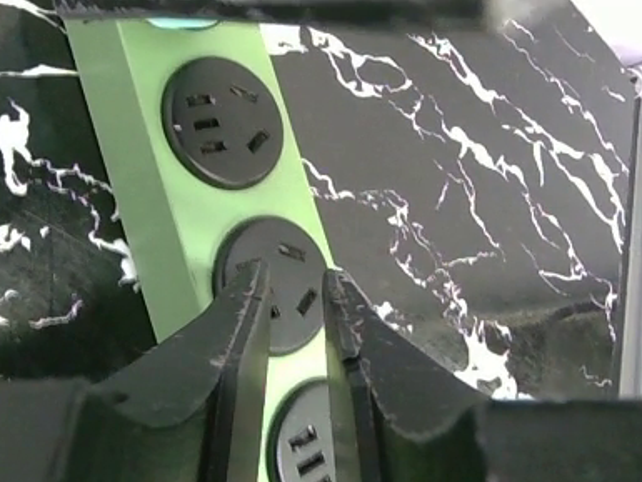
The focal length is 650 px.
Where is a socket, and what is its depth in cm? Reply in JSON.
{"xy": [222, 119], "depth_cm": 17.1}
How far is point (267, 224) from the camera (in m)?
0.172
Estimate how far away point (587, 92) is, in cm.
37.3
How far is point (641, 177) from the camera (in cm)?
42.9
